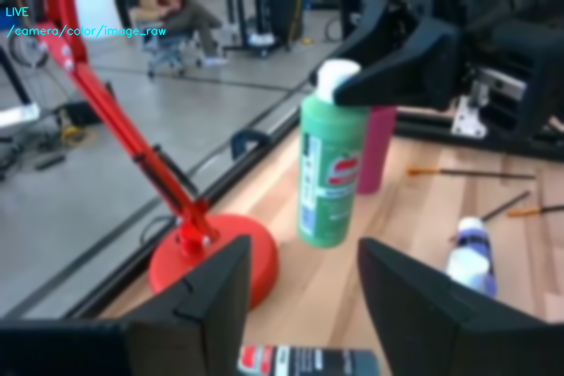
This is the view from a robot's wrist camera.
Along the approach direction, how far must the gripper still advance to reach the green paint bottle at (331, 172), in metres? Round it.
0.15 m
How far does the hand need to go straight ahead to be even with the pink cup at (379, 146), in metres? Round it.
0.34 m
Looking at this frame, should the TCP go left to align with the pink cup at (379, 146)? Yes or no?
no
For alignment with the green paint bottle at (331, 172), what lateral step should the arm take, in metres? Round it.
right 0.03 m
